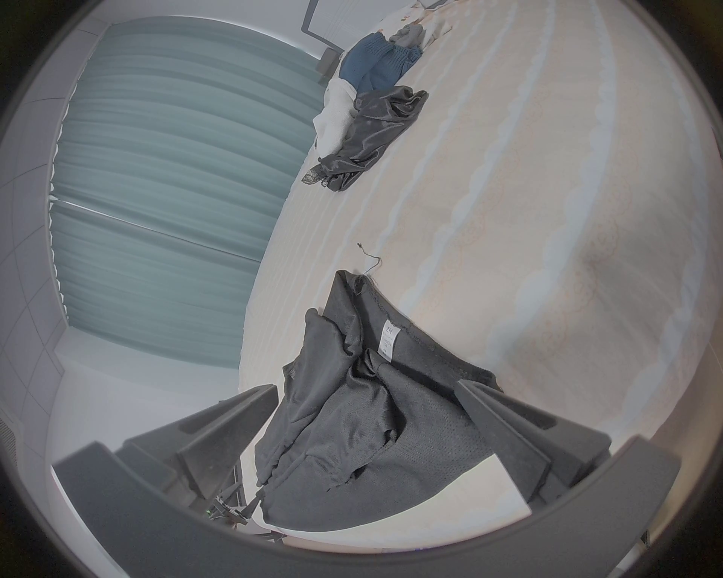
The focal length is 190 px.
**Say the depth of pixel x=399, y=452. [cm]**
Around 10.8 cm

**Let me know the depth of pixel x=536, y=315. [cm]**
Around 8.0 cm

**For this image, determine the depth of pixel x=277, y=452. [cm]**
Around 26.3 cm

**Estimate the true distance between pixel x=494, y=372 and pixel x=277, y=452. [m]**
Around 0.367 m

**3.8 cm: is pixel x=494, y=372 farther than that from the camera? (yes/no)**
Yes

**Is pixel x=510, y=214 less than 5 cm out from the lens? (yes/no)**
No

